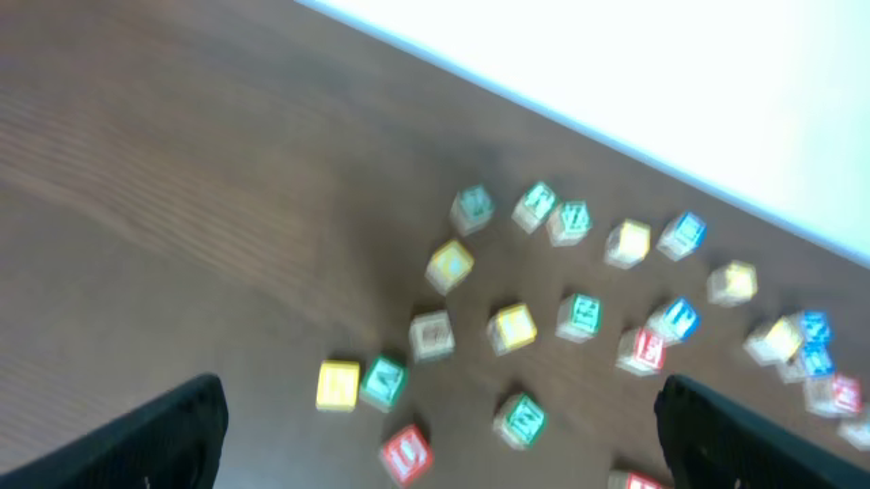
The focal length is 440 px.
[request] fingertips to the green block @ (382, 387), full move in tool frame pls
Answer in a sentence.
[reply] The TCP reaches the green block @ (382, 387) after a tool-frame translation of 4.4 cm to the left, 18.7 cm down and 19.7 cm forward.
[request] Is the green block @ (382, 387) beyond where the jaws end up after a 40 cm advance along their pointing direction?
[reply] No.
